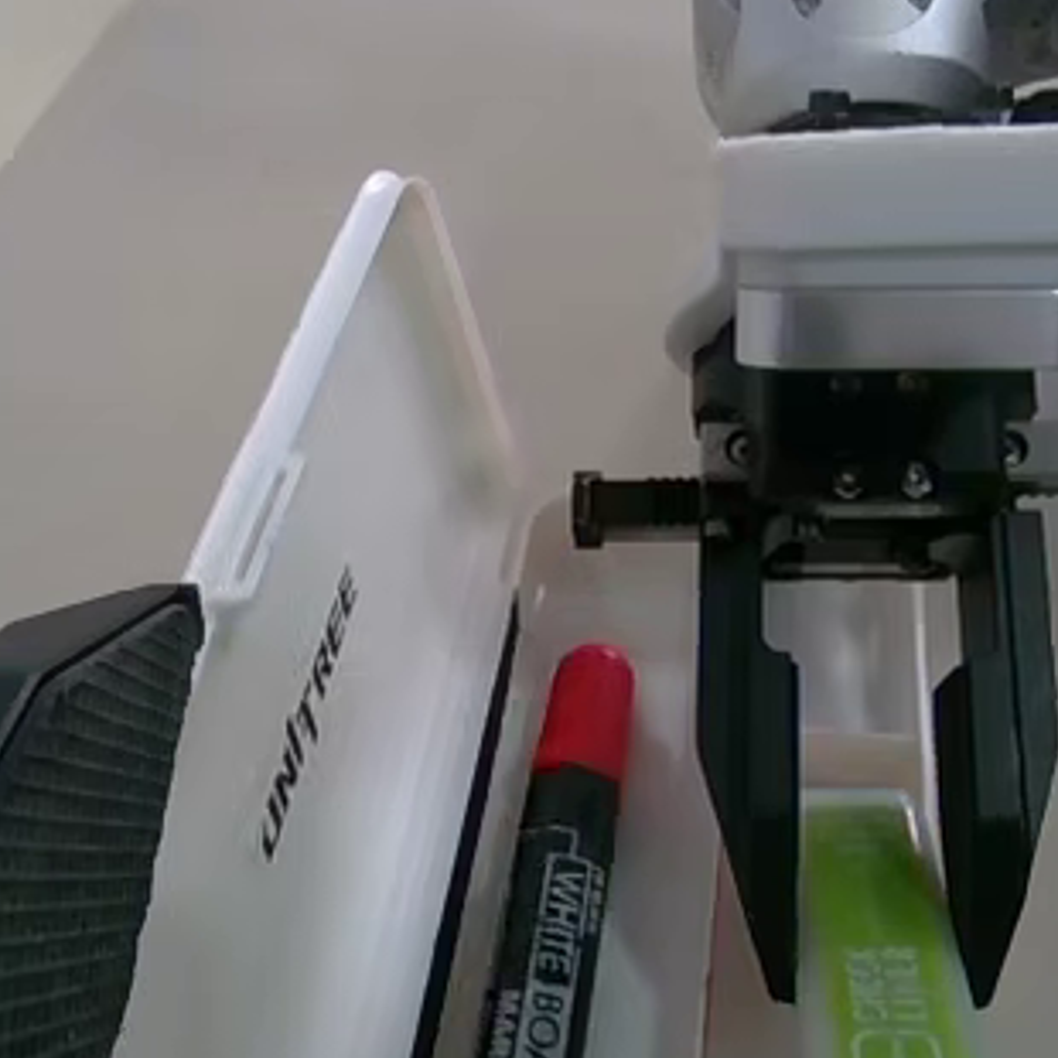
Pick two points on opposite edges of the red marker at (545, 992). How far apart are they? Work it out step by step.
True span ≈ 1.5 cm
Opposite edges: (493, 984), (588, 1000)
Span in the image = √((588 − 493)² + (1000 − 984)²) = 96 px
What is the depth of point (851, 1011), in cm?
17.2
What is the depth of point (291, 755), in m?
0.18
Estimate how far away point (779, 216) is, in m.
0.15
